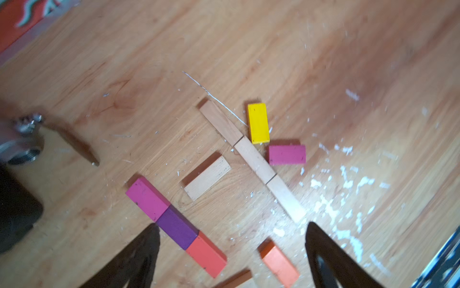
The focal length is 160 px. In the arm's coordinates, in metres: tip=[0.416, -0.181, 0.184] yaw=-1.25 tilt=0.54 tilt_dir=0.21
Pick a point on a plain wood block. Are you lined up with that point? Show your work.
Plain wood block: pixel (218, 169)
Where the gripper would land: (226, 180)
Gap right in the picture ≈ -0.013 m
Gap up in the picture ≈ 0.018 m
Picture right, in the arm's axes = (cos(yaw), sin(yaw)) = (cos(-1.25), sin(-1.25)) = (0.315, -0.949)
Picture up, in the arm's axes = (-sin(yaw), cos(yaw)) = (0.949, 0.315)
Move = gap right × picture right + gap up × picture up = -0.013 × (0.315, -0.949) + 0.018 × (0.949, 0.315) = (0.013, 0.018) m
Goal = tip + move = (0.416, -0.181) + (0.013, 0.018) = (0.429, -0.163) m
Distance to move = √(0.013² + 0.018²) = 0.022 m
Lined up (within 0.02 m)? 0.022 ≥ 0.02, so no
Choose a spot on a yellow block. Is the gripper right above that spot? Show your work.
Yellow block: pixel (256, 109)
Where the gripper would land: (226, 180)
Gap right in the picture ≈ 0.048 m
Gap up in the picture ≈ 0.105 m
Picture right, in the arm's axes = (cos(yaw), sin(yaw)) = (cos(-1.25), sin(-1.25)) = (0.315, -0.949)
Picture up, in the arm's axes = (-sin(yaw), cos(yaw)) = (0.949, 0.315)
Move = gap right × picture right + gap up × picture up = 0.048 × (0.315, -0.949) + 0.105 × (0.949, 0.315) = (0.115, -0.012) m
Goal = tip + move = (0.416, -0.181) + (0.115, -0.012) = (0.531, -0.193) m
Distance to move = √(0.115² + (-0.012)²) = 0.116 m
Lined up (within 0.02 m)? 0.116 ≥ 0.02, so no
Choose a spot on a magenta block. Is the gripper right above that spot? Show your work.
Magenta block: pixel (142, 193)
Where the gripper would land: (226, 180)
Gap right in the picture ≈ -0.124 m
Gap up in the picture ≈ -0.014 m
Picture right, in the arm's axes = (cos(yaw), sin(yaw)) = (cos(-1.25), sin(-1.25)) = (0.315, -0.949)
Picture up, in the arm's axes = (-sin(yaw), cos(yaw)) = (0.949, 0.315)
Move = gap right × picture right + gap up × picture up = -0.124 × (0.315, -0.949) + (-0.014) × (0.949, 0.315) = (-0.052, 0.113) m
Goal = tip + move = (0.416, -0.181) + (-0.052, 0.113) = (0.364, -0.068) m
Distance to move = √((-0.052)² + 0.113²) = 0.124 m
Lined up (within 0.02 m)? 0.124 ≥ 0.02, so no
